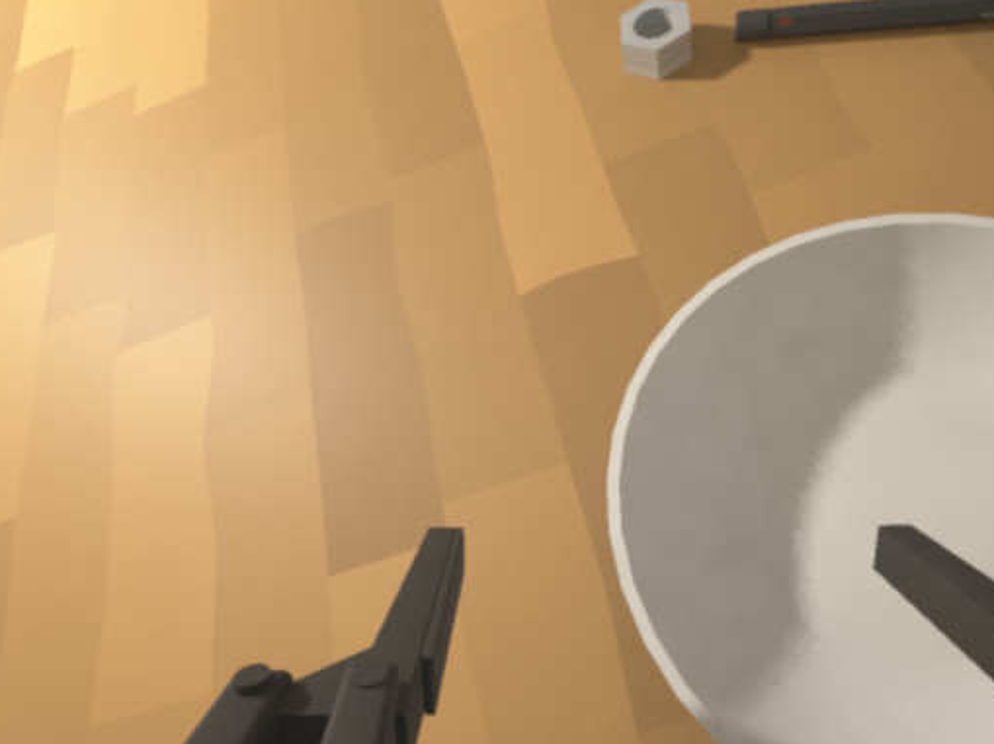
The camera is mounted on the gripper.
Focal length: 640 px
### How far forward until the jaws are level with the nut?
Estimated 15.3 cm.

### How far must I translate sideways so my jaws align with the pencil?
10.9 cm to the right, more or less.

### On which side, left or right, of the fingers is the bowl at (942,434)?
It's right for the bowl.

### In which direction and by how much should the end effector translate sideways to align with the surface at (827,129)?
Probably 7.4 cm to the right.

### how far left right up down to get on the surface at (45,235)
The offset is 26.4 cm to the left and 6.8 cm up.

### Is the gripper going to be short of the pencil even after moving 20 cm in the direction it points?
nope

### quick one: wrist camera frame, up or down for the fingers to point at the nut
The gripper should go up.

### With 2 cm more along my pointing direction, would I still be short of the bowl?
yep

